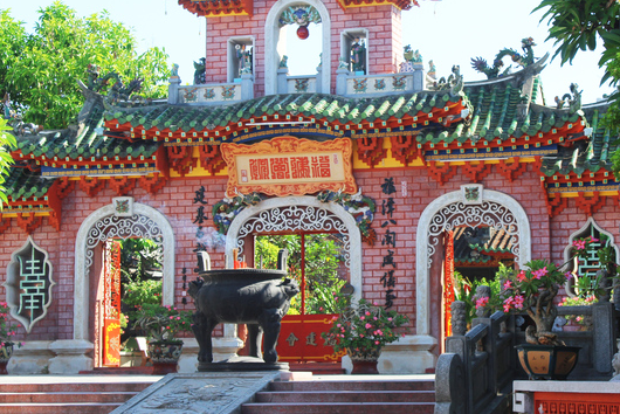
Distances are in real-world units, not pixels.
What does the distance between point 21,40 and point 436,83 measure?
14.0 m

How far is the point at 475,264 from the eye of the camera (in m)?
23.8

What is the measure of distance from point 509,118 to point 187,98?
4802 millimetres

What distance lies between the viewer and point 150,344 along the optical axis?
573 inches

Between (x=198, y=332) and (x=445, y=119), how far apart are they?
15.5ft

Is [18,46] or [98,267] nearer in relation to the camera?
[98,267]

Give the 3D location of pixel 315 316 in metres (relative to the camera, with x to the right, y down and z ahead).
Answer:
(0.08, 1.61, 15.65)

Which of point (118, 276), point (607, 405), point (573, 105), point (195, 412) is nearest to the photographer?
point (607, 405)

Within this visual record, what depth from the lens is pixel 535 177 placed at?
1442 cm

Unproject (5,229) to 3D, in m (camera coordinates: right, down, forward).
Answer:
(-4.63, 0.34, 16.29)

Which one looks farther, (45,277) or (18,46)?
(18,46)

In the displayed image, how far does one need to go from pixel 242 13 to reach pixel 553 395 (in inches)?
388

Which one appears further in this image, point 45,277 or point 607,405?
point 45,277

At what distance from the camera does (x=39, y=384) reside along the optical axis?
12.1 meters

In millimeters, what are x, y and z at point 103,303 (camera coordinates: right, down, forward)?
(-3142, 1467, 16293)

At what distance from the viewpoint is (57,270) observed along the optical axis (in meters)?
16.0

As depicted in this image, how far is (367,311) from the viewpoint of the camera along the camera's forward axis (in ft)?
46.6

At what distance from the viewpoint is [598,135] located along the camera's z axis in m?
14.7

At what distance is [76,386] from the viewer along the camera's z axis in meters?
12.0

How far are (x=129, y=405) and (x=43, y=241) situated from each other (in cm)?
579

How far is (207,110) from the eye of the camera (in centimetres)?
1526

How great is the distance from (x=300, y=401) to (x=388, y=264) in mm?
4296

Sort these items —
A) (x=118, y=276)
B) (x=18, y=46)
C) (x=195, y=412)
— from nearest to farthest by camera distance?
(x=195, y=412) < (x=118, y=276) < (x=18, y=46)
